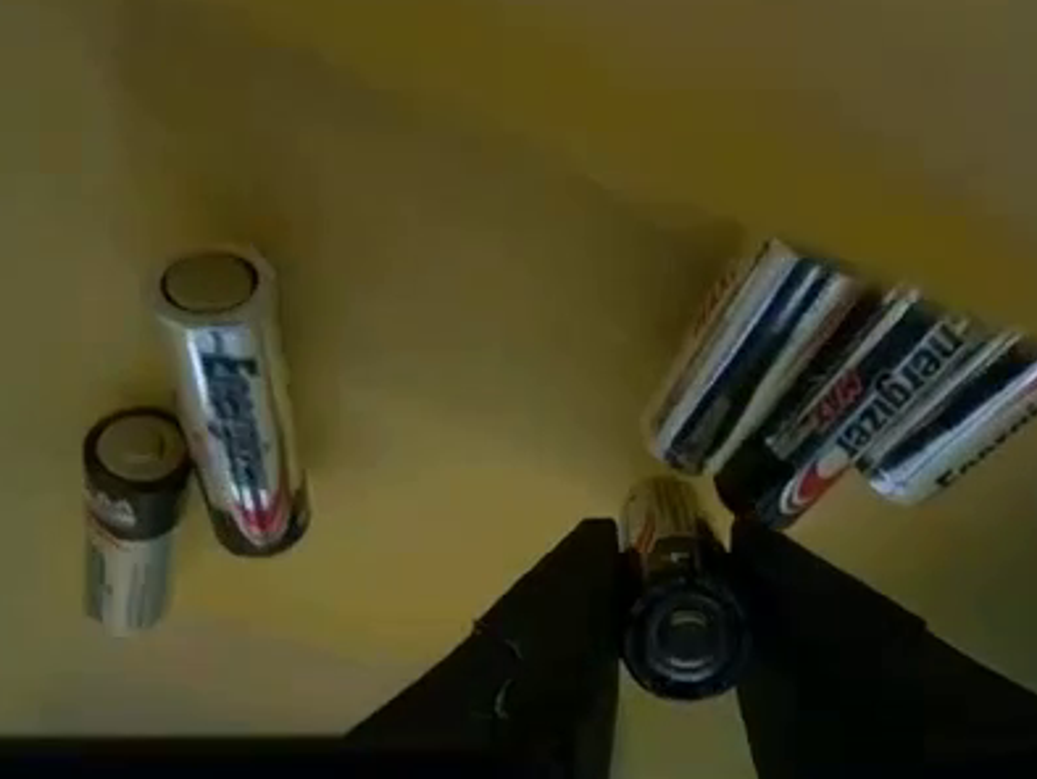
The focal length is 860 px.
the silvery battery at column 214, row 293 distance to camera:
0.098 metres.
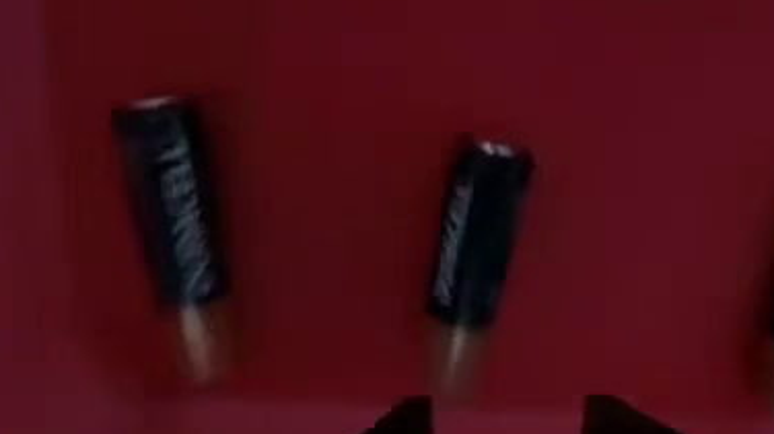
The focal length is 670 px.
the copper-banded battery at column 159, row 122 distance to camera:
0.109 metres.
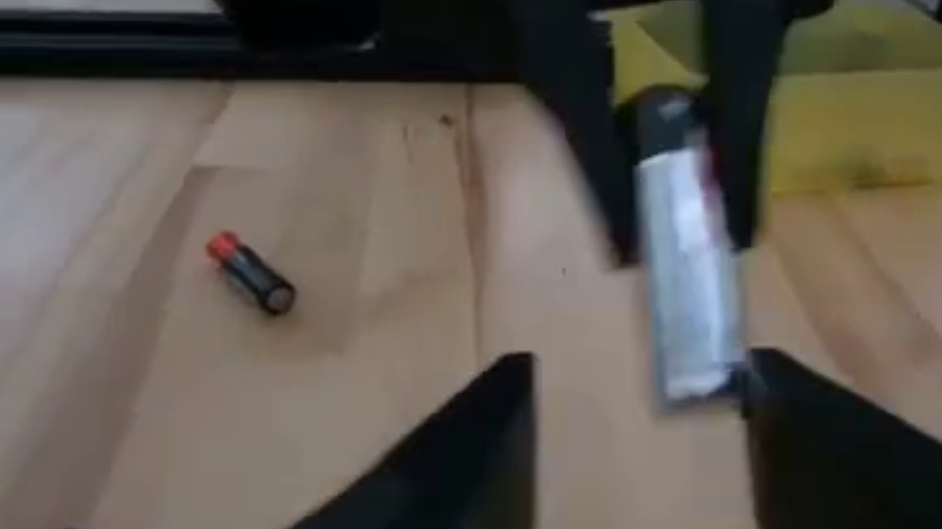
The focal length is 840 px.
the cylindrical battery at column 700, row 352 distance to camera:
0.107 metres.
